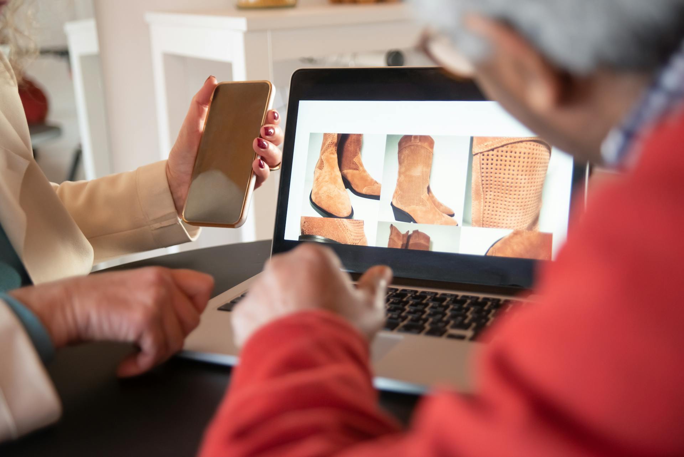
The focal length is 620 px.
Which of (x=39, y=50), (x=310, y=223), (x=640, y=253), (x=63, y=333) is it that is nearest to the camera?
(x=640, y=253)

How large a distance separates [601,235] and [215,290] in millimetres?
577

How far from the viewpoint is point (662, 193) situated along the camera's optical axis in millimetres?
227

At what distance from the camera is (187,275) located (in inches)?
21.7

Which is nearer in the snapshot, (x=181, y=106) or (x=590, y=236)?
(x=590, y=236)

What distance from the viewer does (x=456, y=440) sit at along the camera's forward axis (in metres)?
0.26

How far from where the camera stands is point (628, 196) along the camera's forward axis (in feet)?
0.76

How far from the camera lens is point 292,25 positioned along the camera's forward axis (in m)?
1.41

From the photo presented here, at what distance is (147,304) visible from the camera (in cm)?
52

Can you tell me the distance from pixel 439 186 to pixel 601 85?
1.45 ft

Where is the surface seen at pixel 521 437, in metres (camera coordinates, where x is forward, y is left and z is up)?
(0.24, -0.07, -0.08)

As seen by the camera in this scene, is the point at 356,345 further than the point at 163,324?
No

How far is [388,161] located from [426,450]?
507 mm

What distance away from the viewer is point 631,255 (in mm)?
228

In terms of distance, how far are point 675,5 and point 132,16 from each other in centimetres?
170

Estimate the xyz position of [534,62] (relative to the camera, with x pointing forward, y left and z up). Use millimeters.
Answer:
(273, -85, 73)

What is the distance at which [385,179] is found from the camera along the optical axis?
2.43 ft

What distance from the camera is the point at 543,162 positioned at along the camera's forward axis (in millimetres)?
690

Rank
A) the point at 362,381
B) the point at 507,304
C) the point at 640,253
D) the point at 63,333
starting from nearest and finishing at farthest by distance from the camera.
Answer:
the point at 640,253 < the point at 362,381 < the point at 63,333 < the point at 507,304

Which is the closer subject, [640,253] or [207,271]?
[640,253]

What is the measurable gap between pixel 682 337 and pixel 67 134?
5.78 ft

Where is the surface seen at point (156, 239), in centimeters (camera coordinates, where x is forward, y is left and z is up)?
(96, 29, -2)

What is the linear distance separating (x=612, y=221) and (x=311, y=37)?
1322mm
